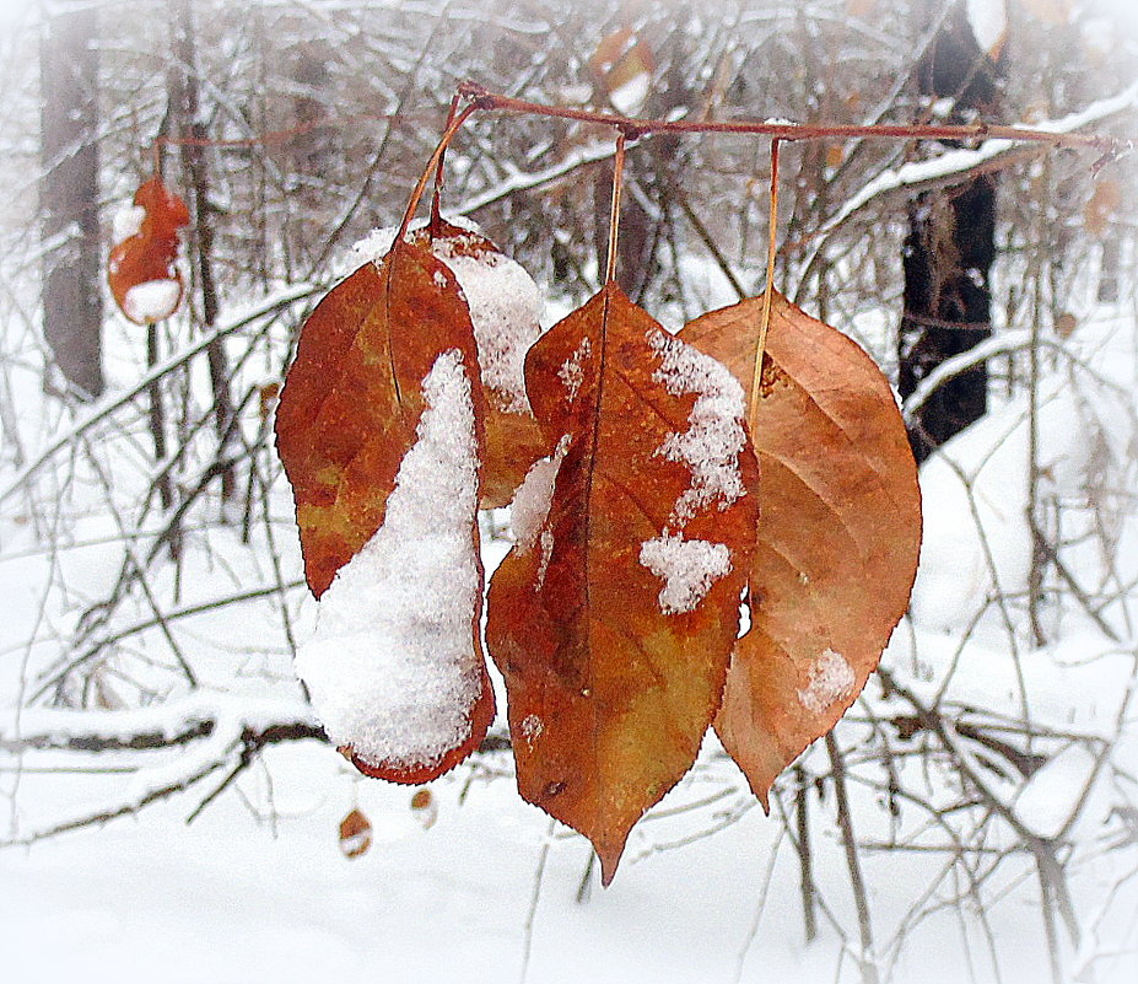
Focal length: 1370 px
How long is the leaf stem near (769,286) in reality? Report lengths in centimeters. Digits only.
3.9
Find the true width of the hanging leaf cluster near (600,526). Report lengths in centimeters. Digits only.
7.8
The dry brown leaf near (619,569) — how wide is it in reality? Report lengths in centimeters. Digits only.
2.8
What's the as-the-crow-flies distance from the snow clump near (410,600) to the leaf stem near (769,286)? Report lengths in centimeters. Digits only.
6.3
